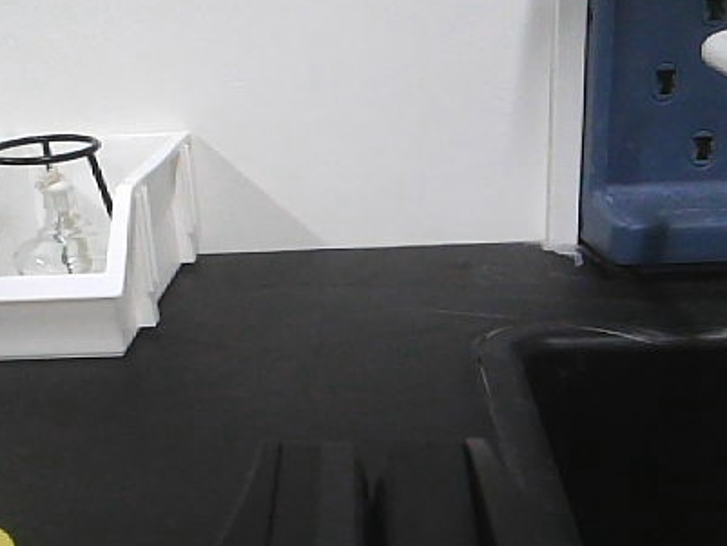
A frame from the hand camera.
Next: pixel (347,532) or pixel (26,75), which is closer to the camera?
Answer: Pixel (347,532) is closer.
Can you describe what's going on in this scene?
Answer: A dark countertop runs along a white wall, with a white tray on the left holding clear glassware and a black ring-shaped stand. On the right are a dark recessed basin and a blue panel with small slots. The dark fingers of a gripper poke in at the bottom.
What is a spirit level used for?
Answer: Checking whether a surface is level.
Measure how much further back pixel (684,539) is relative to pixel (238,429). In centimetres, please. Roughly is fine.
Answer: 12cm, approximately.
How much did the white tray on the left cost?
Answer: I can't tell from the photo.
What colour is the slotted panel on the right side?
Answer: Blue.
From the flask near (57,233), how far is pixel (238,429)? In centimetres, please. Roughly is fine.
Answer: roughly 25cm
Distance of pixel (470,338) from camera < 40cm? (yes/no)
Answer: No.
